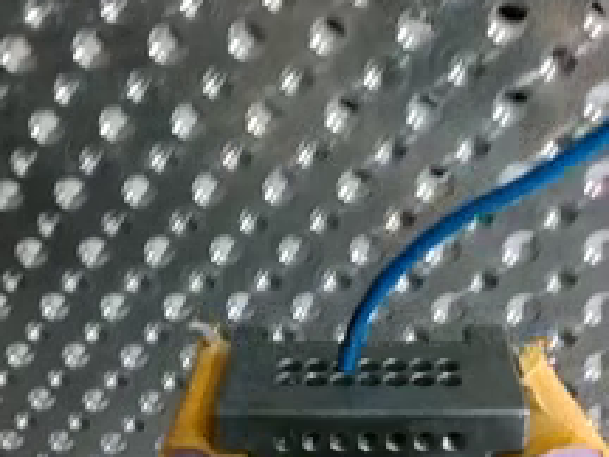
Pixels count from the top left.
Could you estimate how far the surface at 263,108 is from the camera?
21.0 cm
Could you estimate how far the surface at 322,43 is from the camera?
19.7 cm
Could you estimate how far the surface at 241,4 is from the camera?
19.6 cm
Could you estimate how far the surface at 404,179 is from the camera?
21.1 cm
